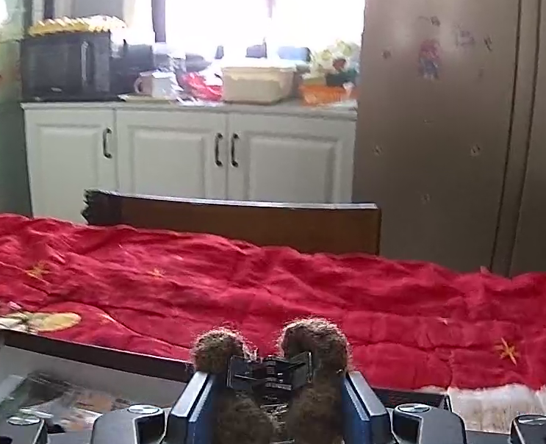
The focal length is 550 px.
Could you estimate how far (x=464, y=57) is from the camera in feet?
4.080

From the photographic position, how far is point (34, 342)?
36.2cm

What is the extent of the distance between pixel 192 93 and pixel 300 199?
0.585 m

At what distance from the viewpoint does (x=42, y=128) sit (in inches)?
80.70

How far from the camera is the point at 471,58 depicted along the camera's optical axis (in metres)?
1.240

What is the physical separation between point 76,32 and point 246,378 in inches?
81.41

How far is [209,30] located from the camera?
2241mm

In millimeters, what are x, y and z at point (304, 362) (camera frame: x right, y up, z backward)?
(8, -38, -144)

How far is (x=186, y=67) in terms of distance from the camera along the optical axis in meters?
2.107

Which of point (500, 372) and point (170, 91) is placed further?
point (170, 91)

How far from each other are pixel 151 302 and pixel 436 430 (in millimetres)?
437

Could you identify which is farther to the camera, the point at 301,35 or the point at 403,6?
the point at 301,35

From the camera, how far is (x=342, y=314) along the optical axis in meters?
0.488

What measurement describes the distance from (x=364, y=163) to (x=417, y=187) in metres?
0.148

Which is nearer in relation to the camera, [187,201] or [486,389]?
[486,389]

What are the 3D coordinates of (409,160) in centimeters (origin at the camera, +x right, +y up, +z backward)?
(34.5, 15.8, -135.4)

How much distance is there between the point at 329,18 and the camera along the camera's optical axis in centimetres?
207.3

